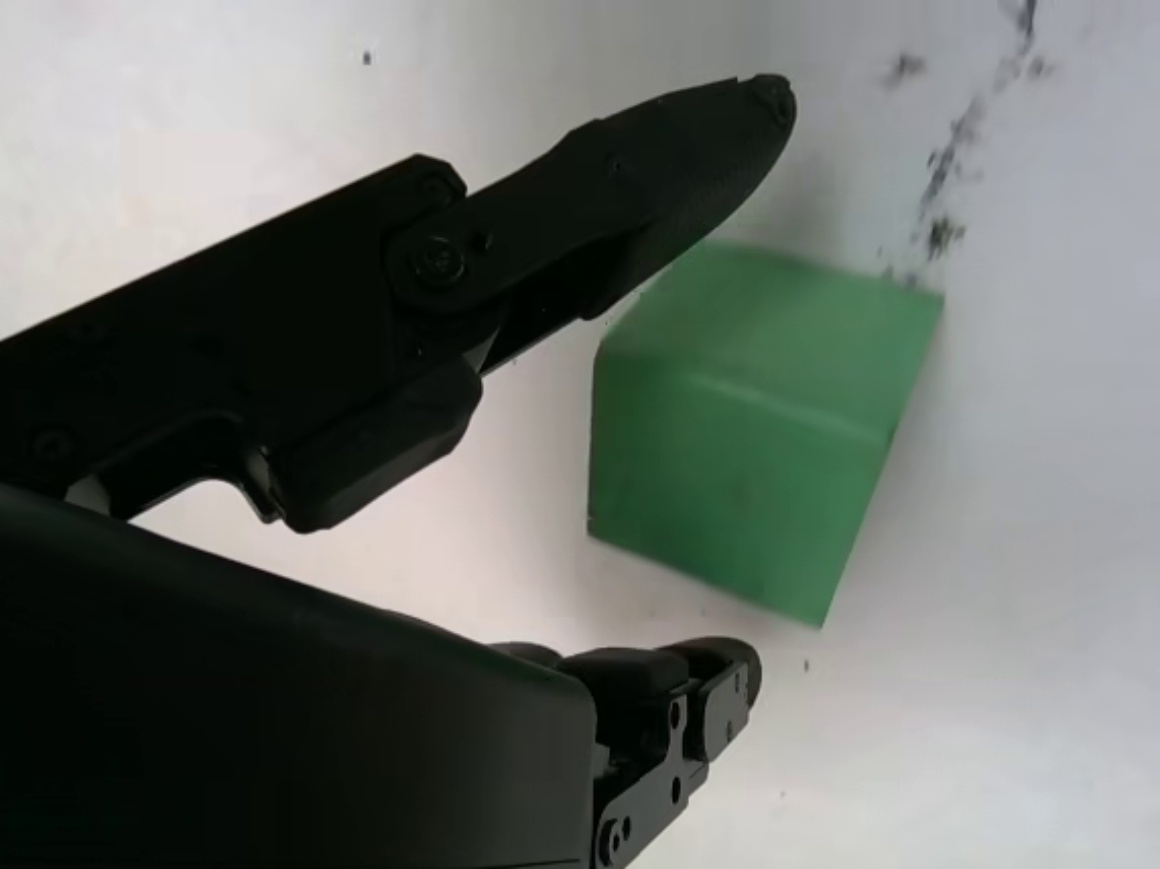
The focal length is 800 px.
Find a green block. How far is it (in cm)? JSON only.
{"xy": [756, 376], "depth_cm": 12.8}
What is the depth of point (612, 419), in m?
0.14
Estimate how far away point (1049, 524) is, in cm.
16.6
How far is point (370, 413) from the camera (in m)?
0.08
